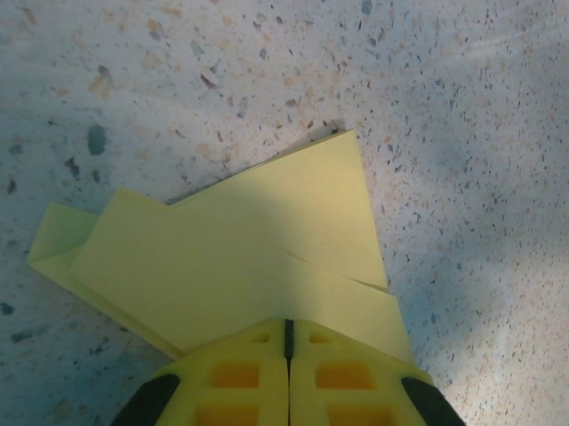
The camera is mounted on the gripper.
the point at <515, 302> observed depth: 19 centimeters
estimated depth of the folded yellow paper near <249, 253>: 9 centimeters
the point at <358, 45> camera range: 10 centimeters
depth to the point at <130, 159>: 7 centimeters
the point at <246, 274> z distance from camera: 9 centimeters
camera depth of the point at <294, 21>: 9 centimeters
nearest to cam (the point at <534, 366>|the point at <439, 326>): The point at <439, 326>
